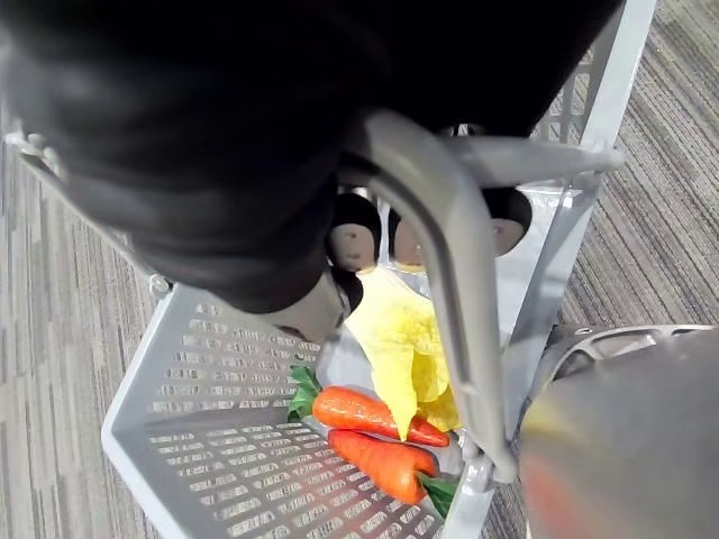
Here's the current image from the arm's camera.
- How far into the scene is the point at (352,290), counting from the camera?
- It's roughly 115 millimeters from the lens.
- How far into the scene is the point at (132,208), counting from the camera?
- It's roughly 54 millimeters from the lens.
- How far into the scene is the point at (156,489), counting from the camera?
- It's roughly 234 millimeters from the lens.
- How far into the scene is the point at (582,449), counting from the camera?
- It's roughly 128 millimeters from the lens.
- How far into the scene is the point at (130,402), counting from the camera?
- It's roughly 270 millimeters from the lens.
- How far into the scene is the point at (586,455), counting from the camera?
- It's roughly 125 millimeters from the lens.
